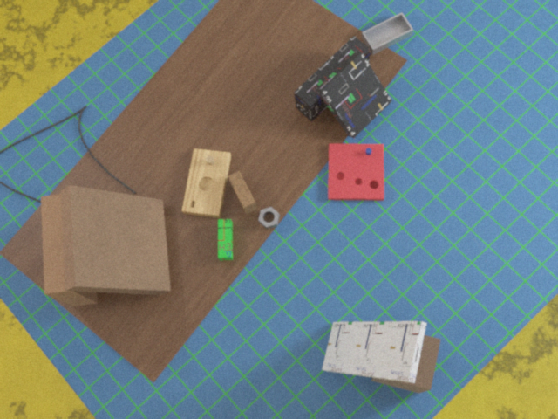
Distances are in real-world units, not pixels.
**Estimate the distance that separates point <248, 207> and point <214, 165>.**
roughly 0.085 m

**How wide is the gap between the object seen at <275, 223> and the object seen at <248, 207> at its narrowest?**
roughly 0.008 m

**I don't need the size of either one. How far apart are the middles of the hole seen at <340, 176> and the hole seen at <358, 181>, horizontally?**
roughly 0.026 m

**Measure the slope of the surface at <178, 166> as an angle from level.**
roughly 0 degrees

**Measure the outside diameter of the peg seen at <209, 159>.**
roughly 0.011 m

